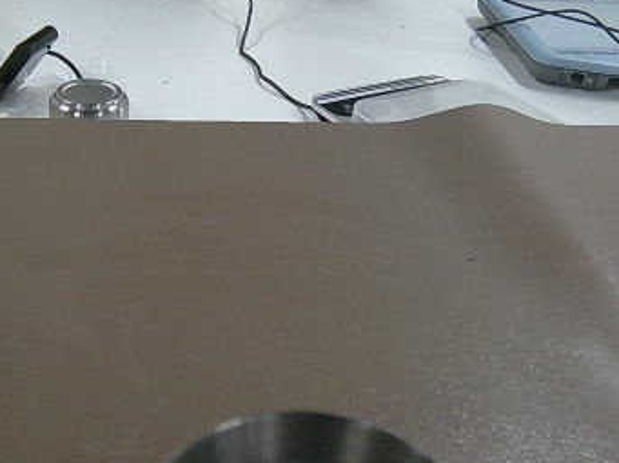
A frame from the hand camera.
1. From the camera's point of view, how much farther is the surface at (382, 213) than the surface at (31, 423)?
13.1 centimetres
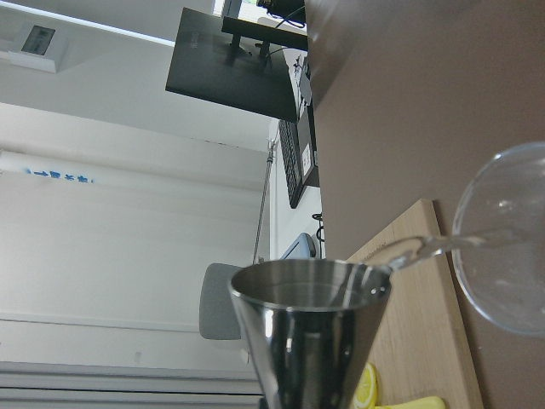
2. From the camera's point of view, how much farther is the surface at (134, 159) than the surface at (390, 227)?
197.0 centimetres
